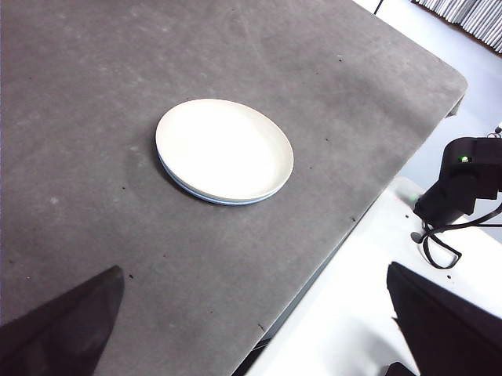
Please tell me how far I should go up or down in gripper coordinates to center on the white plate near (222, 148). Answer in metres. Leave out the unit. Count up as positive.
-0.061

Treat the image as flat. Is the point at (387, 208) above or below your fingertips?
above

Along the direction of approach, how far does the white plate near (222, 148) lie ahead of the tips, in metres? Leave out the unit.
0.423

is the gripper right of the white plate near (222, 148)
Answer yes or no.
yes

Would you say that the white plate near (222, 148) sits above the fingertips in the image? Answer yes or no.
yes

